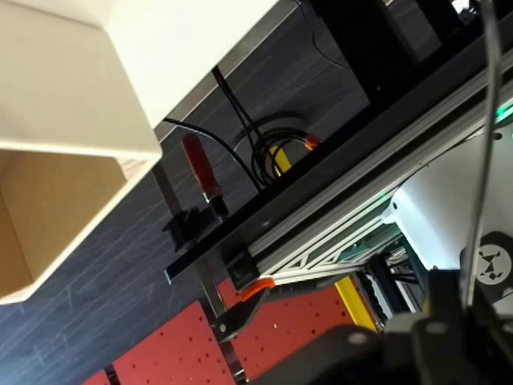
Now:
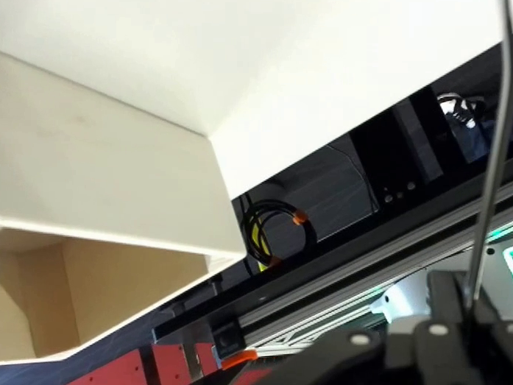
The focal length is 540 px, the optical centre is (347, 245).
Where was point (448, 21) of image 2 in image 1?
out of view
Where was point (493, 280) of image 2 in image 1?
[504, 170]
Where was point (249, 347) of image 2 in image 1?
[263, 274]
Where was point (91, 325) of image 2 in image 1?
[39, 260]
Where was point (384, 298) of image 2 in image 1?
[392, 205]
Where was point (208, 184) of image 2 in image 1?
[108, 79]
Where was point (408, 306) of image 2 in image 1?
[418, 212]
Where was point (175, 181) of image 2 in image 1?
[56, 77]
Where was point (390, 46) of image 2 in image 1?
out of view
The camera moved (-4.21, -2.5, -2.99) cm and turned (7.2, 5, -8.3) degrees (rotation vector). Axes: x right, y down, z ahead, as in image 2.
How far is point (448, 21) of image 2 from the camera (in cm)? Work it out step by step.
In image 1: out of view, so can't triangulate
Depth ≈ 24.1 cm
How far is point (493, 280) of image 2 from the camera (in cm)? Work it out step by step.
In image 1: (504, 170)
Lens distortion: small
With the camera's turn undone = (504, 170) rotated by (-7.2, -5, 8.3) degrees = (457, 258)
Parallax in x = 457 - 493 = -36 px
Pixels from centre = 457 - 347 = 110 px
Depth = (focal length · move right - pixels from centre · move ahead) / parallax = (540 · (-4.21) - 110 · (-2.99)) / (-36) = (-2273.4 - (-328.9)) / (-36) = -1944.5 / (-36) = 54.0 cm
